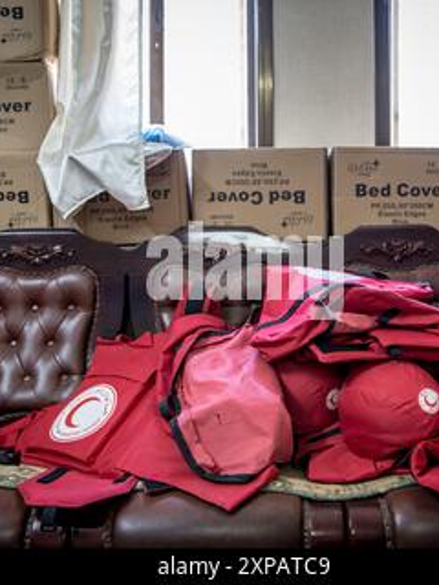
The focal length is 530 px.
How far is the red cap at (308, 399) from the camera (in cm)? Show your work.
Endpoints: (302, 362), (302, 438)
Real size ~ 16.3 cm
Apparent size = 438 - 362 = 76 px
Depth = focal length * real size / apparent size = 530 * 16.3 / 76 = 113.7 cm
